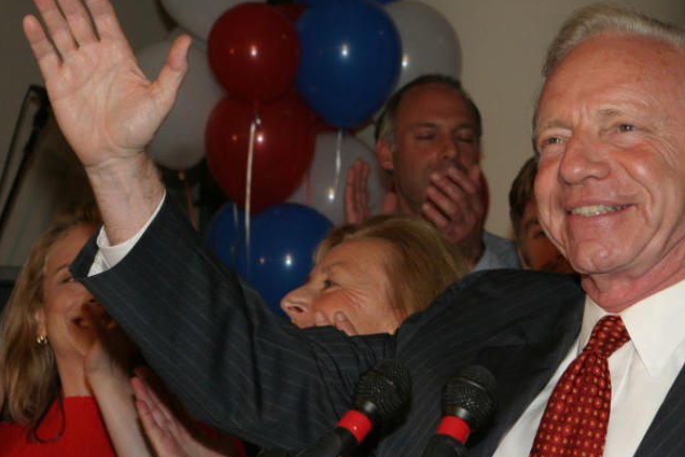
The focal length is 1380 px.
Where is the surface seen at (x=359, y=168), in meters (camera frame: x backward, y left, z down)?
(-4.51, -0.05, -0.20)

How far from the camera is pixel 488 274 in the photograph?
2.20m

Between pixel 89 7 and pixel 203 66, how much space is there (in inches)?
120

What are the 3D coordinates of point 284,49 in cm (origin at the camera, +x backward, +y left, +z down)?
(-457, 19, -59)

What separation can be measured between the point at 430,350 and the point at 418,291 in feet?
2.21

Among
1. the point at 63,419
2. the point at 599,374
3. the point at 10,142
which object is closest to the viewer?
the point at 599,374

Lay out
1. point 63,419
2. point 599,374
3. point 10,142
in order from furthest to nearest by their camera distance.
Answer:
point 10,142, point 63,419, point 599,374

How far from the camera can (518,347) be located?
6.55 feet

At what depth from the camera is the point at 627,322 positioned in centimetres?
187

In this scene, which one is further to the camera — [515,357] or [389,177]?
[389,177]

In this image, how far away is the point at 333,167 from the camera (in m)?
4.75

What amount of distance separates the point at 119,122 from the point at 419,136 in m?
2.51

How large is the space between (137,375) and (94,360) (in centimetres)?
27

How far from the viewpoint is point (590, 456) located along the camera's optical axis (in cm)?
175

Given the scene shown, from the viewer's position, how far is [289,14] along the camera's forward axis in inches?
193

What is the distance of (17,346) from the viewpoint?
10.7ft

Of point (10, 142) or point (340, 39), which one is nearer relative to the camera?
point (340, 39)

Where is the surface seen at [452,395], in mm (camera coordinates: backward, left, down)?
(-1471, -118, 177)

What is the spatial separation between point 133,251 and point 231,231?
293 centimetres

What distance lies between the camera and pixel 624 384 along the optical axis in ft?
6.01

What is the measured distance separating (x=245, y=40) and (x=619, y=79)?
274 cm

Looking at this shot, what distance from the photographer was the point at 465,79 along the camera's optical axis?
4.87 m

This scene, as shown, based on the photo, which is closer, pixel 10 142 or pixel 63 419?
pixel 63 419
